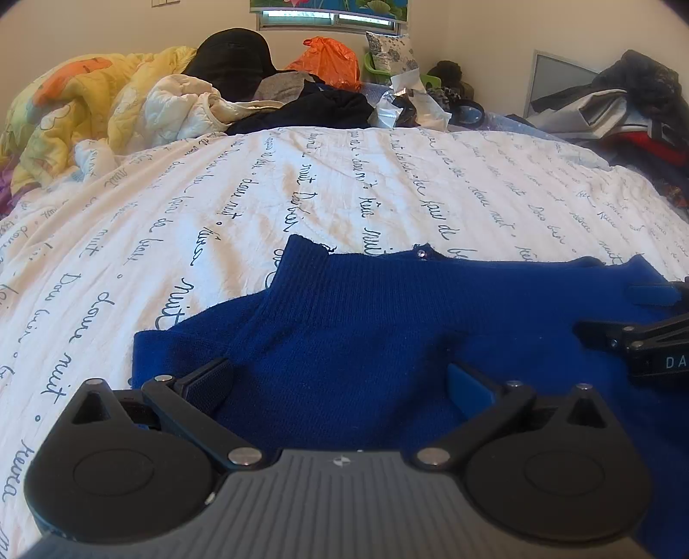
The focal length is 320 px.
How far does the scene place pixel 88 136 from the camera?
477 mm

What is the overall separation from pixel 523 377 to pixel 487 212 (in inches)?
8.09

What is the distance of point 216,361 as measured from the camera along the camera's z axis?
0.407ft

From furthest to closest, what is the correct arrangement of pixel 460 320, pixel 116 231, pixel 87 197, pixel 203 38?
1. pixel 203 38
2. pixel 87 197
3. pixel 116 231
4. pixel 460 320

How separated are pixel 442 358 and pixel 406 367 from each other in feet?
0.066

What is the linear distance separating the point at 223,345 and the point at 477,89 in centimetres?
288.2

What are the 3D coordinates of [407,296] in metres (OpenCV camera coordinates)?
(0.037, 0.004, 0.175)

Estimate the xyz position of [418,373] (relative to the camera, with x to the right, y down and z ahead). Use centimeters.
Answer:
(3.4, 3.7, 13.4)

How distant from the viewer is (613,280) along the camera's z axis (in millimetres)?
192

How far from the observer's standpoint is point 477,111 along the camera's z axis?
0.789 metres

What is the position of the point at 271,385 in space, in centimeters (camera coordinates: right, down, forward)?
(-3.0, 4.2, 13.4)

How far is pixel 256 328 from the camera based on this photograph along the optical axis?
6.20 inches

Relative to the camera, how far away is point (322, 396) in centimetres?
12.9

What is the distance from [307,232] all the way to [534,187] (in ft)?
1.076

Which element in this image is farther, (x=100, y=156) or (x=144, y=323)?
(x=100, y=156)

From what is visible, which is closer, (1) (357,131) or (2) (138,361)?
(2) (138,361)

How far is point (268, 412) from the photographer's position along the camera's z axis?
0.123 meters

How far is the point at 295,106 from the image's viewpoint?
575mm

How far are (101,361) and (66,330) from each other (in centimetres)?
5.3

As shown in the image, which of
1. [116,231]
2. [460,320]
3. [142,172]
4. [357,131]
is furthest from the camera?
[357,131]

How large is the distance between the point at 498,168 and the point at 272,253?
0.368 meters

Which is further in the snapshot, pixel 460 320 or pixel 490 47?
pixel 490 47

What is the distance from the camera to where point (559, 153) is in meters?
0.528
